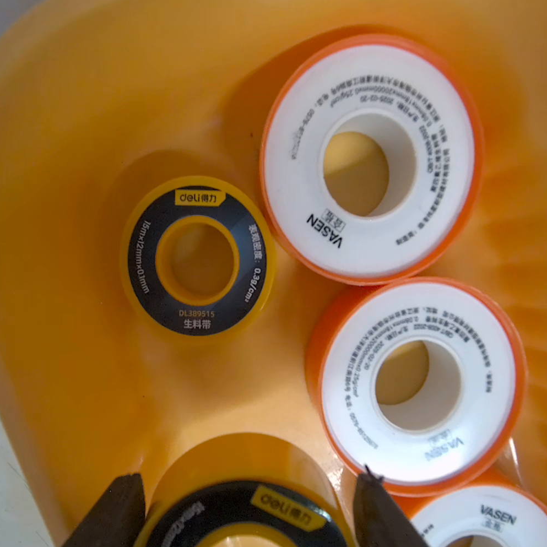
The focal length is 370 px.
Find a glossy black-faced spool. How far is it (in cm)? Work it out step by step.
Position in the image: (279, 510)
Edges: (141, 533), (352, 533)
Apparent size = 352 - 141 = 211 px
True size: about 4.4 cm
Distance from the camera = focal length * true size / apparent size = 370 * 4.4 / 211 = 7.7 cm
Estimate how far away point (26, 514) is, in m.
0.155
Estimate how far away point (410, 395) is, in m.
0.148
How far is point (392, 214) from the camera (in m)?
0.117
